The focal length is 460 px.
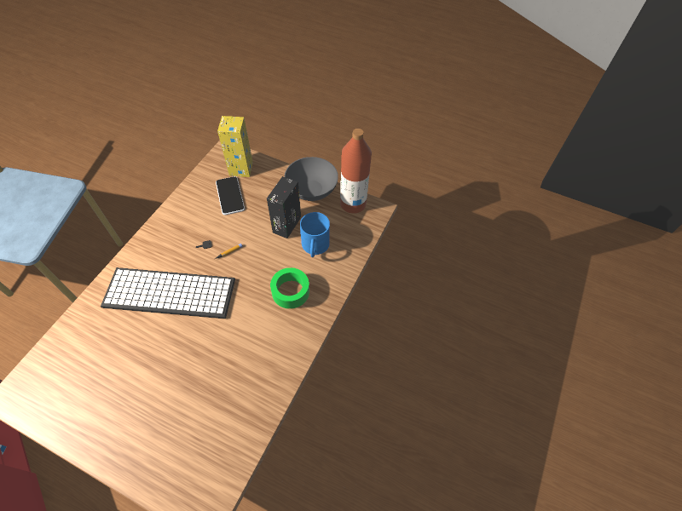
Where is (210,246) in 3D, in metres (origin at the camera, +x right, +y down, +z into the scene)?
(-0.405, -0.028, 1.438)

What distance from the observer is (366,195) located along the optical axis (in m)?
1.483

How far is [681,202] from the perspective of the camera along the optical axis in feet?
7.661

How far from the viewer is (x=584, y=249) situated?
7.994ft

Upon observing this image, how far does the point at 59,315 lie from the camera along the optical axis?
7.105ft

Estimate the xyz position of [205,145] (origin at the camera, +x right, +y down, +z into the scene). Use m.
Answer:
(-0.816, -0.667, 2.788)

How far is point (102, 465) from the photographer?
1.099 metres

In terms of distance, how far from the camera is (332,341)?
6.977 feet

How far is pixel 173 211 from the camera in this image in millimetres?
1513

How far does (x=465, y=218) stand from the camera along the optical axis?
2530mm

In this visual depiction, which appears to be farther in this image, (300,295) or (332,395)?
(332,395)

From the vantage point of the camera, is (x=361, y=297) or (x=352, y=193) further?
(x=361, y=297)

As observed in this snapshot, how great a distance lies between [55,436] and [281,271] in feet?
2.274

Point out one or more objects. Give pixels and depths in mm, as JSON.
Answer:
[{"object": "keyboard", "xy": [169, 293], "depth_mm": 1331}, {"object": "bottle", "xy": [355, 173], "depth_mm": 1364}, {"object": "bowl", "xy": [313, 177], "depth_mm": 1598}]

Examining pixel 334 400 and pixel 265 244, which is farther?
pixel 334 400

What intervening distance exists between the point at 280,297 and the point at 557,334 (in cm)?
149.5

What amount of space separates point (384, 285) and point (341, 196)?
0.893 meters

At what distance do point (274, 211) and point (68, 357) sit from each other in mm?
681
